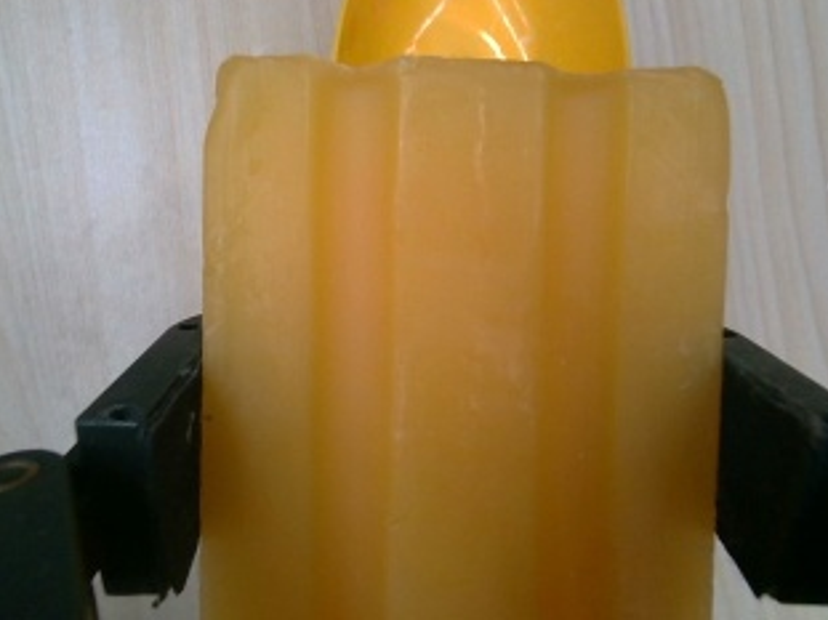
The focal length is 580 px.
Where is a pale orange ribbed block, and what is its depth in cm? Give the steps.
Pixel: (464, 341)
Opposite edges: (203, 337), (720, 337)
Size in pixels = 720 - 203 = 517 px
Real size ≈ 6.7 cm
Distance from the camera = focal length * real size / size in pixels = 580 * 6.7 / 517 = 7.5 cm
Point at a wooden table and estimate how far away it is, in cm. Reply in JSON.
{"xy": [11, 182], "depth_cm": 18.8}
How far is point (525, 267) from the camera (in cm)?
7.2
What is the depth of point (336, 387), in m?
0.074
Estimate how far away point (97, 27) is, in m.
0.193
